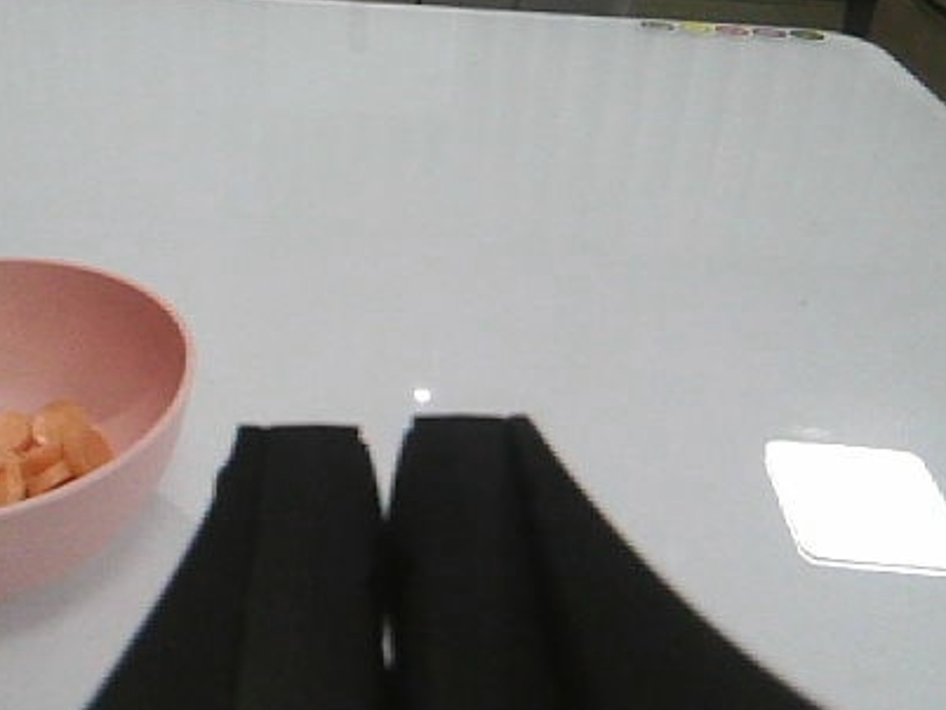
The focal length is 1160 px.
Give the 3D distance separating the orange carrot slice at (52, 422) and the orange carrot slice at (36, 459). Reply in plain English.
The orange carrot slice at (52, 422) and the orange carrot slice at (36, 459) are 3cm apart.
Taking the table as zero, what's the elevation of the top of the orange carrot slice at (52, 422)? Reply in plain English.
Measured up from the table, the highest point of the orange carrot slice at (52, 422) is at 2cm.
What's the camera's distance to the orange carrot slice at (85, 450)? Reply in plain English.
The camera's distance to the orange carrot slice at (85, 450) comes out to 36cm.
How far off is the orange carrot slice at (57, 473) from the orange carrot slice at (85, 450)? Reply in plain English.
A straight line from the orange carrot slice at (85, 450) to the orange carrot slice at (57, 473) would be 1cm long.
